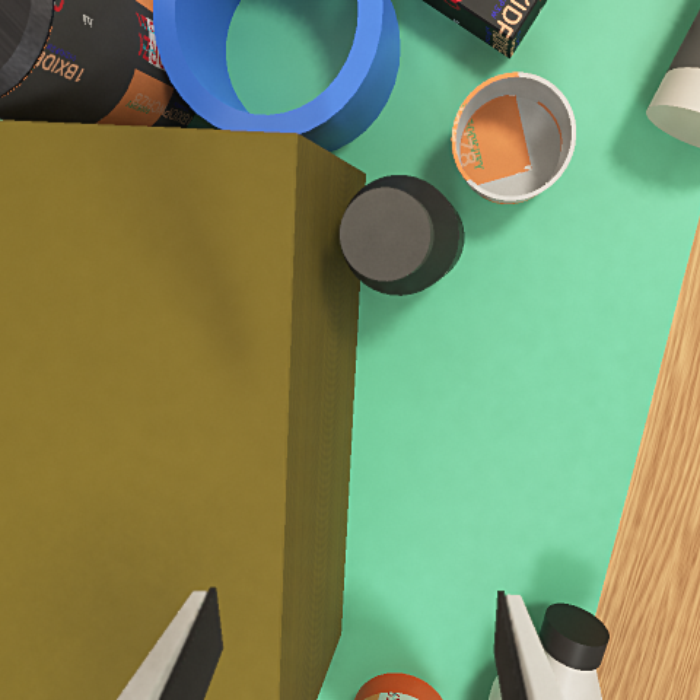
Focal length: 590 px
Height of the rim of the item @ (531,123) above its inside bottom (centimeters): 3.0
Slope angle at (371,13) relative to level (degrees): 0
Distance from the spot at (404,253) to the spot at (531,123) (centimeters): 11.6
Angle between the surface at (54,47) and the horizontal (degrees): 90
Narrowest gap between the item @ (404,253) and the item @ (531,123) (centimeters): 1.1
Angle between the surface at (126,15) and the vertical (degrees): 0
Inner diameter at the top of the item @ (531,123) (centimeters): 4.6
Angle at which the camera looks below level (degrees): 73
